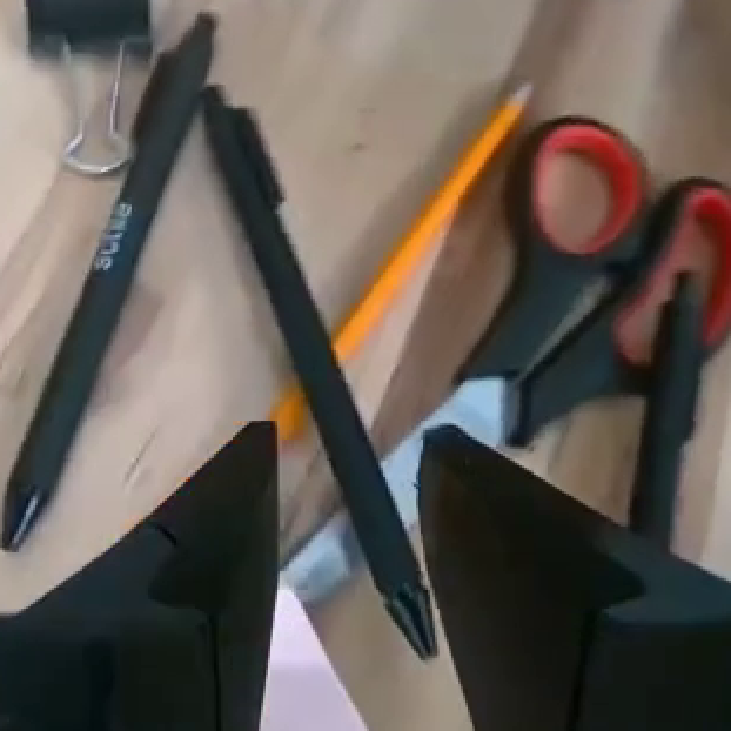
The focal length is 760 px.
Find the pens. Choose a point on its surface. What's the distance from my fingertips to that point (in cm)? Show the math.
Where the fingertips would meet: pixel (360, 447), depth ≈ 10.9 cm
Pens: pixel (306, 365), depth ≈ 16.8 cm
Forward = object depth − fingertip depth = 16.8 − 10.9 = 5.9 cm
Right of the fingertips ≈ -0.6 cm
Down from the fingertips ≈ -0.8 cm
Distance = √(forward² + right² + down²) = √(5.9² + (-0.6)² + (-0.8)²) = 6.0 cm
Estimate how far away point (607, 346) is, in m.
0.19
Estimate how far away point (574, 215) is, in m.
0.21
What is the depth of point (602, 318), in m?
0.19
